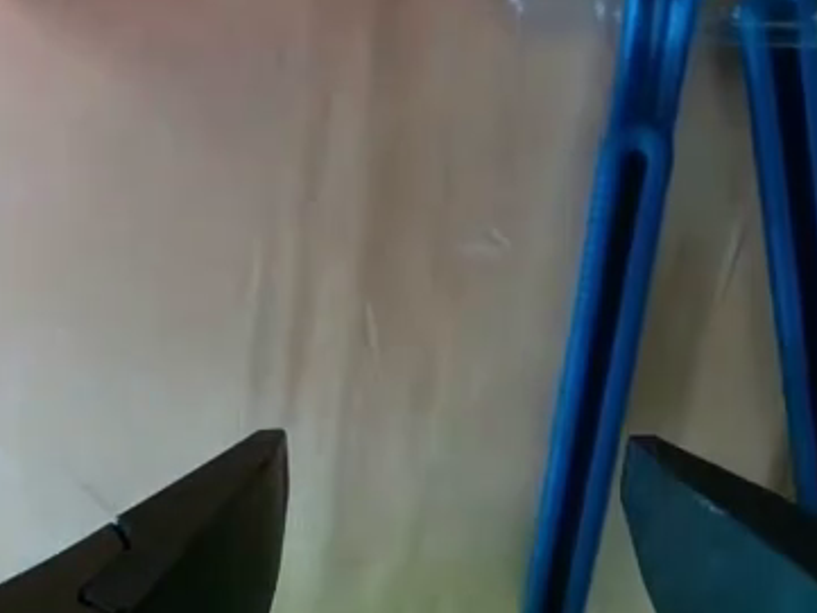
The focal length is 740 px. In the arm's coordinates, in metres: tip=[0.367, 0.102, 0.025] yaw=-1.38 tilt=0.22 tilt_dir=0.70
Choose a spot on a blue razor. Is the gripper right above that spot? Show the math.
Blue razor: at (795, 75)
Where the gripper would land: (458, 457)
Offset right in the image: about 0.044 m
Offset up in the image: about 0.058 m
Image right, in the arm's axes = (cos(yaw), sin(yaw)) = (cos(-1.38), sin(-1.38)) = (0.190, -0.982)
Image up, in the arm's axes = (-sin(yaw), cos(yaw)) = (0.982, 0.190)
Move = offset right * image right + offset up * image up = 0.044 * (0.190, -0.982) + 0.058 * (0.982, 0.190) = (0.065, -0.032) m
New position = tip + move = (0.367, 0.102) + (0.065, -0.032) = (0.432, 0.070) m
Length of the move = sqrt(0.065^2 + (-0.032)^2) = 0.072 m
Lined up (within 0.02 m)? 0.072 >= 0.02, so no
